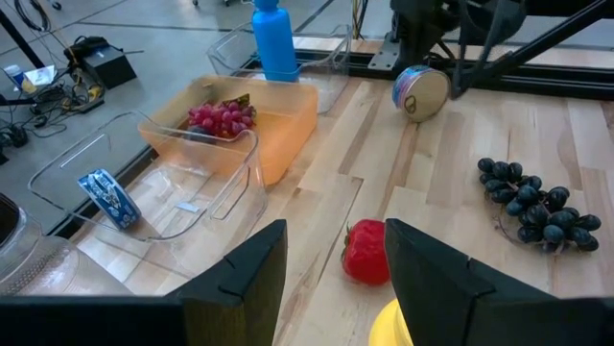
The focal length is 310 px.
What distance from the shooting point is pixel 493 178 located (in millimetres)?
394

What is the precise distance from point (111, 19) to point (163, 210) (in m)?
5.056

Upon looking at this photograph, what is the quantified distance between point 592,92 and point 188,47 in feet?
11.337

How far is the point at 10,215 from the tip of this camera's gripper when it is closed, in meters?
0.233

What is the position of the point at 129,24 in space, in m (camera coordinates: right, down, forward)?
(-2.373, -1.981, 4.037)

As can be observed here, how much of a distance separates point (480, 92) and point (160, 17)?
462.5cm

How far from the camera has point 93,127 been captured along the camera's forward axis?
2339mm

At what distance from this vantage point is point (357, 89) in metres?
0.623

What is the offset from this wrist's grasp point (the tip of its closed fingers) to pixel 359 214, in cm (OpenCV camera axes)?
(5.4, 3.2, 29.6)

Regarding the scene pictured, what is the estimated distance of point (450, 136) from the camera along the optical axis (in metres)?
0.489

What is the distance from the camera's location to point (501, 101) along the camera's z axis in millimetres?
535

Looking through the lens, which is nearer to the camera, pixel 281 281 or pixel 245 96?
pixel 281 281

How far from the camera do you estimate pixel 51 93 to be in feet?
8.721

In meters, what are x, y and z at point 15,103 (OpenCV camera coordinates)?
(-2.366, -0.580, 2.476)

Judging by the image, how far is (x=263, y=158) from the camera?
0.424m

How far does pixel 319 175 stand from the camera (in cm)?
46.7

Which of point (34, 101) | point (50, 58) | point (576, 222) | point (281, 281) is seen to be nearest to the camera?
point (281, 281)

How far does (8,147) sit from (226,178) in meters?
2.772

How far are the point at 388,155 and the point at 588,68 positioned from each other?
0.405 metres

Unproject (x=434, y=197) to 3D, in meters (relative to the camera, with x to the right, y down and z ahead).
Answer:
(0.165, 0.029, 0.410)

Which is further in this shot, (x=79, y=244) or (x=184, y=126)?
(x=184, y=126)

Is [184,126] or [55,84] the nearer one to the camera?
[184,126]

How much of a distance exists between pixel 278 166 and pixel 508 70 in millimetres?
441

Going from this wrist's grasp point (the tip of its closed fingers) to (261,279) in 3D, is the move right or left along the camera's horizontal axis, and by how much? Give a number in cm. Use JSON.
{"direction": "left", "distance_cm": 2.1}

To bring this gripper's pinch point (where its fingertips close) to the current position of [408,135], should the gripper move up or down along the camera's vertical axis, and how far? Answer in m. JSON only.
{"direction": "up", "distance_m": 0.083}

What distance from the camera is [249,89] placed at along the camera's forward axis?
58.3 centimetres

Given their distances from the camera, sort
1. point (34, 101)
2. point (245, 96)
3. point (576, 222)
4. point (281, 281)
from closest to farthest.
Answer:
1. point (281, 281)
2. point (576, 222)
3. point (245, 96)
4. point (34, 101)
